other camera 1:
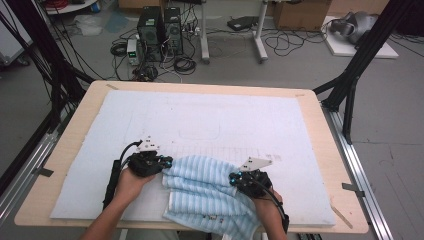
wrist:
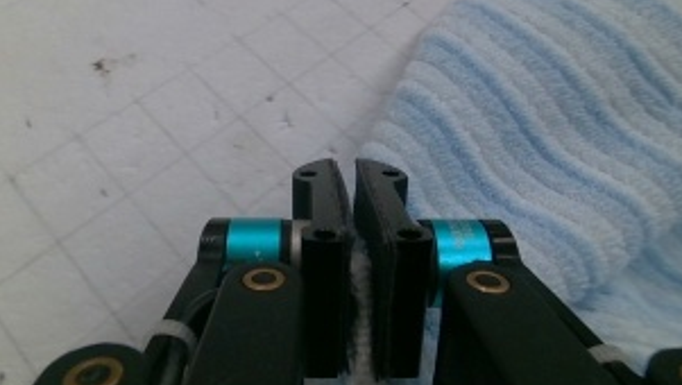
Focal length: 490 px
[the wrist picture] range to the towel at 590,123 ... 0.15 meters
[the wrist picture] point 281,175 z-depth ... 0.14 meters
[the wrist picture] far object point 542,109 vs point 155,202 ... point 542,109
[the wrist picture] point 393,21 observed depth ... 0.18 meters
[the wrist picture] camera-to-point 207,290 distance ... 0.07 meters
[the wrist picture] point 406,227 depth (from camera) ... 0.08 meters
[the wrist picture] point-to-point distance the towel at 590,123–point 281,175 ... 0.09 meters
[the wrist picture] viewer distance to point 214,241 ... 0.08 meters
